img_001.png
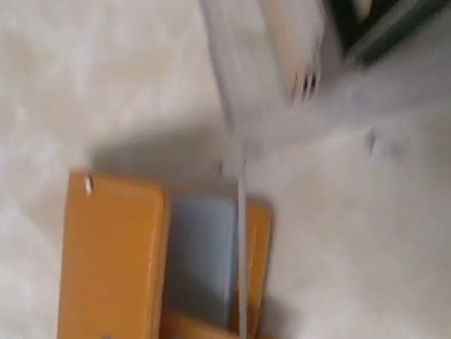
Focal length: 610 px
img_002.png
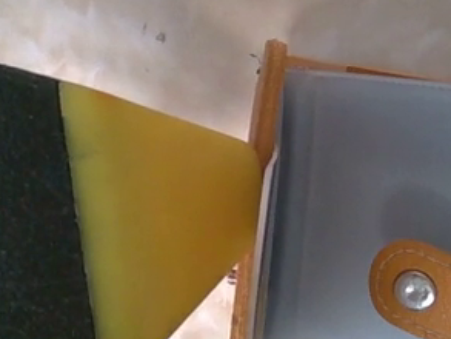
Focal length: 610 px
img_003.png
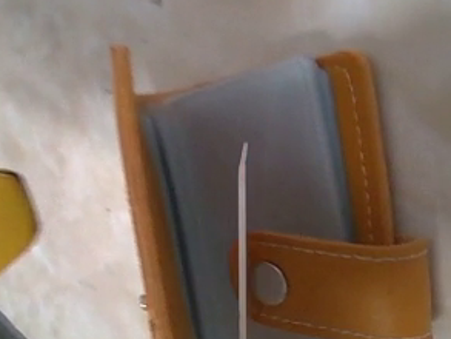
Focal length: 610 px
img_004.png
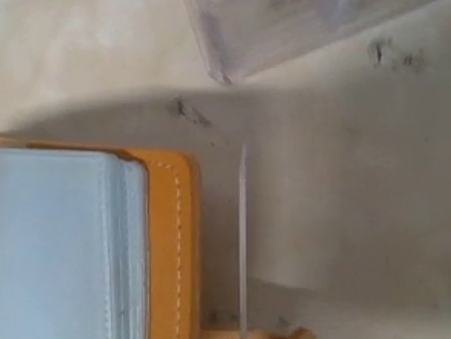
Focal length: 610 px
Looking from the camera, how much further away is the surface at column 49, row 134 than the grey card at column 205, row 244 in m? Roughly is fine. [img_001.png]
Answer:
0.03 m
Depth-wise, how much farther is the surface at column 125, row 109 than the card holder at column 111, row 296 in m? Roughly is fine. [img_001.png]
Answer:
0.04 m
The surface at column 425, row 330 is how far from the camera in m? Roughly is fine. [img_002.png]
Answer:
0.13 m
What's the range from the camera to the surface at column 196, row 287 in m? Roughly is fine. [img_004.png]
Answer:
0.15 m
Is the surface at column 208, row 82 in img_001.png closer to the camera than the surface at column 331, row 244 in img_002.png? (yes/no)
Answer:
no
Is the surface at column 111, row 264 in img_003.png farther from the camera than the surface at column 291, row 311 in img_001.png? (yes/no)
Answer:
yes
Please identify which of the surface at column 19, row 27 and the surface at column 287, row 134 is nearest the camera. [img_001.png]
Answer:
the surface at column 287, row 134
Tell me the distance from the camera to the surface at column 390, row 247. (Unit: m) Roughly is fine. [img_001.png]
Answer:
0.18 m
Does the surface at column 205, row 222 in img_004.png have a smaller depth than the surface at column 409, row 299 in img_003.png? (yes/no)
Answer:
no
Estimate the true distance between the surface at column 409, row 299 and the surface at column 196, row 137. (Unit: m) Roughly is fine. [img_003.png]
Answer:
0.06 m
